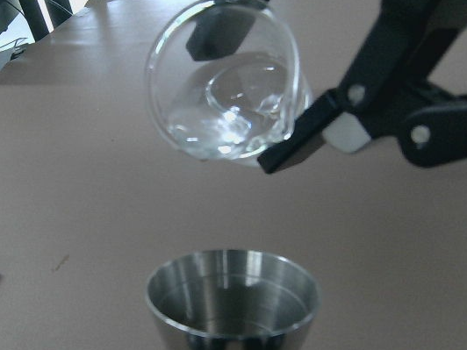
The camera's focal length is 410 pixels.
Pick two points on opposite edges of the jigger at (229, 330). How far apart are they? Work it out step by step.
True span ≈ 3.7 cm
Endpoints: (159, 330), (306, 330)
Span in the image = 306 - 159 = 147 px
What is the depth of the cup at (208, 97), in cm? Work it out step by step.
True span ≈ 5.6 cm
Endpoints: (164, 137), (287, 27)
Span in the image = √((287 - 164)² + (137 - 27)²) = 165 px
Depth = focal length × true span / span in the image = 410 × 5.6 / 165 = 13.9 cm
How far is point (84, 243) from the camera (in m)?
0.408
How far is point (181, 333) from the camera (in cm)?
9.8
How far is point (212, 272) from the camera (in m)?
0.134
